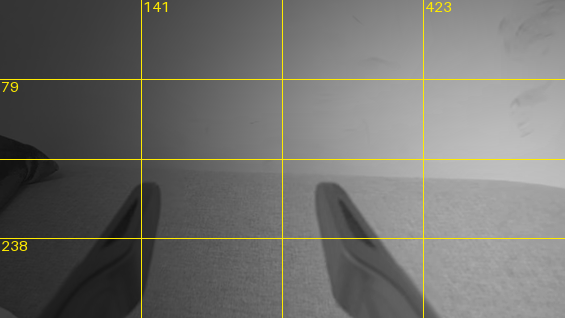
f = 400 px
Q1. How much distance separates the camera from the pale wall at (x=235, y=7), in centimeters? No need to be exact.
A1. It's 51cm away.

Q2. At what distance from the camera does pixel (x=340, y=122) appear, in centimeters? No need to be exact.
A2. Estimated at 59cm.

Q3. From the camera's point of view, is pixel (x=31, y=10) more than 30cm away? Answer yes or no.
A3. yes

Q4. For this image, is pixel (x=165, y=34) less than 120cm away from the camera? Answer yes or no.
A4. yes

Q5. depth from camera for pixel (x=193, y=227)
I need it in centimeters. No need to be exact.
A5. It's about 31cm away.

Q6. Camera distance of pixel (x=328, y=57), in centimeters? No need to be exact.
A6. I'd say 54cm.

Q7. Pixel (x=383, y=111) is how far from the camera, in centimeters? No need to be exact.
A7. Looks like 58cm.

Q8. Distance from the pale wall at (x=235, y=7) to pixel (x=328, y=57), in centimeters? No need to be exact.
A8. I'd say 14cm.

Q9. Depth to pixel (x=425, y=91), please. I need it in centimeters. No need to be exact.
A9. Somewhere near 56cm.

